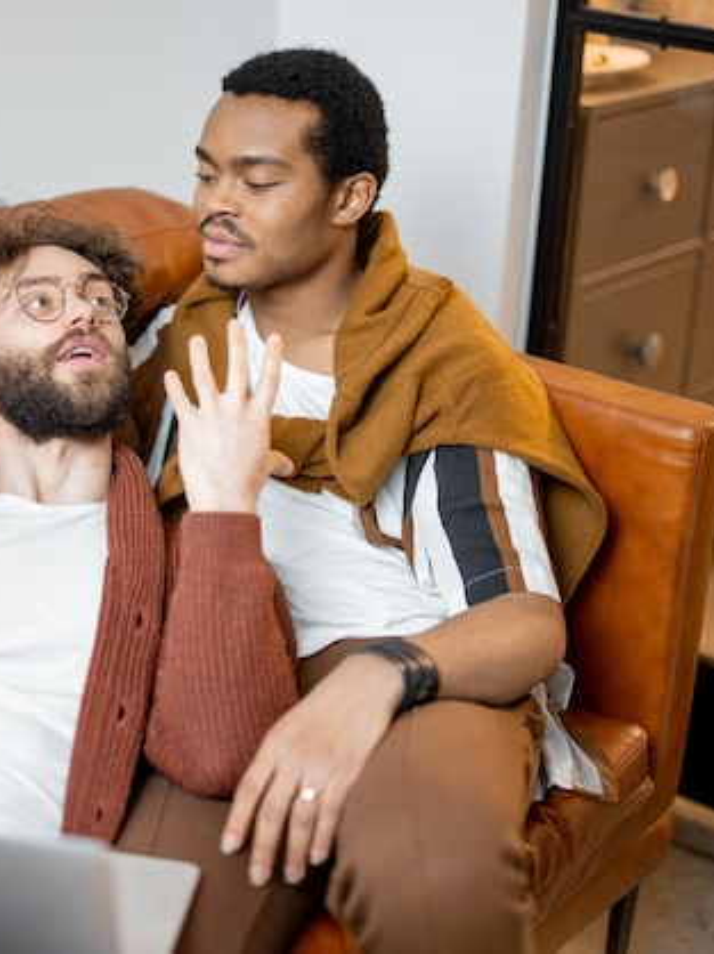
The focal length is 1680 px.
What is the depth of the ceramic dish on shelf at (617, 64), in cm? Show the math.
Endpoints: (582, 60), (651, 60)
Actual size ≈ 10.9 cm
Size in pixels = 651 - 582 = 69 px
Depth = focal length * actual size / size in pixels = 1680 * 10.9 / 69 = 265.4 cm
